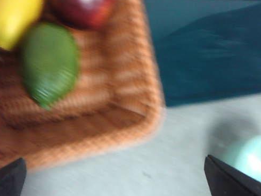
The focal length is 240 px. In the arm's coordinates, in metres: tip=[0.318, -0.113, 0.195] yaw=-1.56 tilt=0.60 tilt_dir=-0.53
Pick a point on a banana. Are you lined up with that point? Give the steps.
Banana: at (11, 8)
Going straight down, the gripper lands at: (78, 152)
Error right in the image ≈ -0.066 m
Error up in the image ≈ 0.138 m
Image right, in the arm's axes = (cos(yaw), sin(yaw)) = (cos(-1.56), sin(-1.56)) = (0.011, -1.000)
Image up, in the arm's axes = (-sin(yaw), cos(yaw)) = (1.000, 0.011)
Move = error right · image right + error up · image up = -0.066 · (0.011, -1.000) + 0.138 · (1.000, 0.011) = (0.137, 0.068) m
Target = tip + move = (0.318, -0.113) + (0.137, 0.068) = (0.455, -0.045) m
Length of the move = √(0.137² + 0.068²) = 0.153 m
Lined up (within 0.02 m)? 0.153 ≥ 0.02, so no
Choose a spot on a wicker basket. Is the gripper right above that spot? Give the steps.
Wicker basket: at (149, 115)
Going straight down, the gripper lands at: (78, 152)
Error right in the image ≈ 0.074 m
Error up in the image ≈ 0.036 m
Image right, in the arm's axes = (cos(yaw), sin(yaw)) = (cos(-1.56), sin(-1.56)) = (0.011, -1.000)
Image up, in the arm's axes = (-sin(yaw), cos(yaw)) = (1.000, 0.011)
Move = error right · image right + error up · image up = 0.074 · (0.011, -1.000) + 0.036 · (1.000, 0.011) = (0.037, -0.074) m
Target = tip + move = (0.318, -0.113) + (0.037, -0.074) = (0.355, -0.187) m
Length of the move = √(0.037² + (-0.074)²) = 0.083 m
Lined up (within 0.02 m)? 0.083 ≥ 0.02, so no
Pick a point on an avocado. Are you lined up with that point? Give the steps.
Avocado: at (50, 64)
Going straight down, the gripper lands at: (78, 152)
Error right in the image ≈ -0.029 m
Error up in the image ≈ 0.083 m
Image right, in the arm's axes = (cos(yaw), sin(yaw)) = (cos(-1.56), sin(-1.56)) = (0.011, -1.000)
Image up, in the arm's axes = (-sin(yaw), cos(yaw)) = (1.000, 0.011)
Move = error right · image right + error up · image up = -0.029 · (0.011, -1.000) + 0.083 · (1.000, 0.011) = (0.083, 0.030) m
Target = tip + move = (0.318, -0.113) + (0.083, 0.030) = (0.401, -0.083) m
Length of the move = √(0.083² + 0.030²) = 0.088 m
Lined up (within 0.02 m)? 0.088 ≥ 0.02, so no
